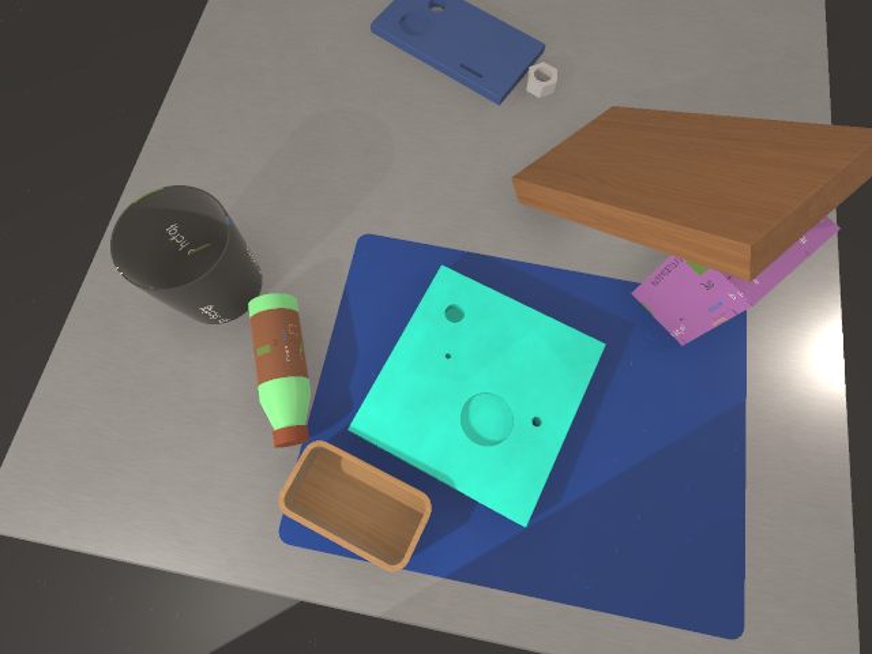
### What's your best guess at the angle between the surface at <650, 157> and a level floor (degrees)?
38

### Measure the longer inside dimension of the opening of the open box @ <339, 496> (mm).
110

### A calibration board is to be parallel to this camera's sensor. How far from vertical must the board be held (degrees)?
72

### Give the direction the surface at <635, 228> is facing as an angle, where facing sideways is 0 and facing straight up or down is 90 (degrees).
0

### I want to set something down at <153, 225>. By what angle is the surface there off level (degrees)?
88

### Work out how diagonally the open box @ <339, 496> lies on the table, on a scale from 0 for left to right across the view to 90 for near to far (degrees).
26

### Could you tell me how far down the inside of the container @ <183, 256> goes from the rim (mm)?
93

